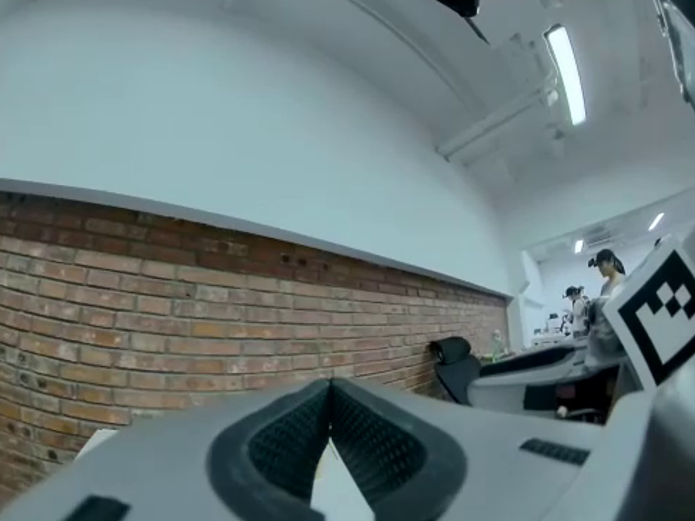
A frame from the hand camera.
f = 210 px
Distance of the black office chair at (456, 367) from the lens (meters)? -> approximately 1.087 metres
